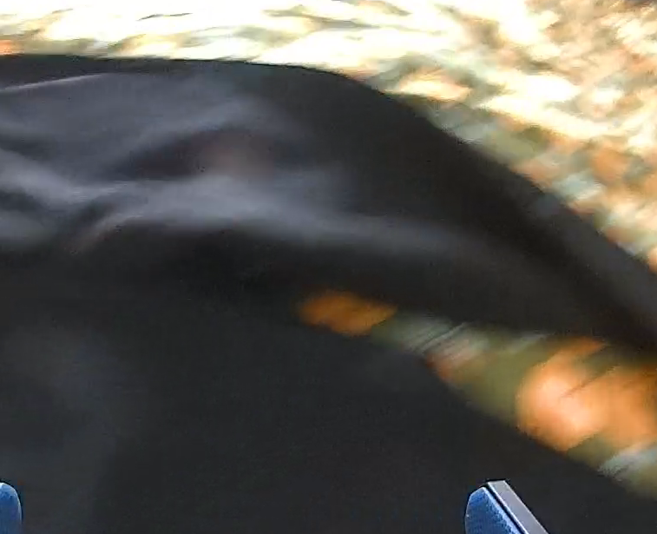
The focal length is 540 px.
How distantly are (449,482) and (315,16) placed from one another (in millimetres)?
415

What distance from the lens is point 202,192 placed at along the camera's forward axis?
242 mm

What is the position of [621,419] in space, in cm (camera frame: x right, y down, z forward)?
(16.1, 7.5, 24.9)

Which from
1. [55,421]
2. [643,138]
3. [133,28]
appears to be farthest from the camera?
[643,138]

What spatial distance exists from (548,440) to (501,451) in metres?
0.03

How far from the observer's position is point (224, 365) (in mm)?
189

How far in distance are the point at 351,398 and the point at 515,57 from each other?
54.5 centimetres

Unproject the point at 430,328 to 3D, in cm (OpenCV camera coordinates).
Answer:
(4.7, 2.7, 24.4)

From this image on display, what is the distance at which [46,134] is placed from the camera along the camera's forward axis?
0.832ft

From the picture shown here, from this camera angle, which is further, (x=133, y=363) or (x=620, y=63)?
(x=620, y=63)

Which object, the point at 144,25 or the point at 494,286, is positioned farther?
the point at 144,25

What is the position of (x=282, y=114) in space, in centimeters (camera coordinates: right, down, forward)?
(-2.6, -9.5, 32.2)

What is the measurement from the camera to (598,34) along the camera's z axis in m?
0.88

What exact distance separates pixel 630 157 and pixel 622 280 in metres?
0.27

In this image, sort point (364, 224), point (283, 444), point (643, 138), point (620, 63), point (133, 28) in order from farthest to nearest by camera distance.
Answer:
point (620, 63)
point (643, 138)
point (133, 28)
point (364, 224)
point (283, 444)

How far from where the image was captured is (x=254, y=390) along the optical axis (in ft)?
0.61

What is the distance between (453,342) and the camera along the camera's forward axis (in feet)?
0.80

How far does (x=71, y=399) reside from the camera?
0.16m

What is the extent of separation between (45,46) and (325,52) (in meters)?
0.21

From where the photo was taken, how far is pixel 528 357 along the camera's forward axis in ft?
0.83

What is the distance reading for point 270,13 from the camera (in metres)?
0.44

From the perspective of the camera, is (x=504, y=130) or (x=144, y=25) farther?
(x=504, y=130)

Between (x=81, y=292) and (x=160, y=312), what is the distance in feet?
0.10
